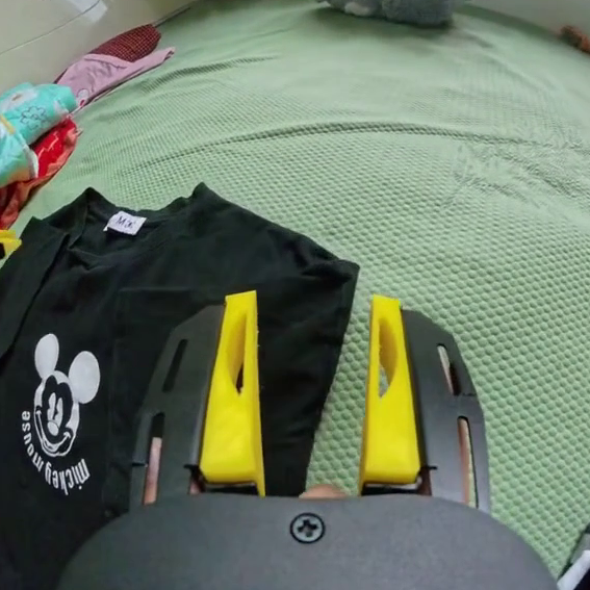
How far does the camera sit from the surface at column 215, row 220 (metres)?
~0.249 metres.
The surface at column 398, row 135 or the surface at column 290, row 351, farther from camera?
The surface at column 398, row 135.
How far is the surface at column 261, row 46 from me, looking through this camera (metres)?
~0.483 metres.
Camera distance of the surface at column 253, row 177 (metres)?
~0.279 metres.
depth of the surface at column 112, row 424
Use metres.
~0.199 metres.
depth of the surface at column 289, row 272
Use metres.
~0.215 metres.
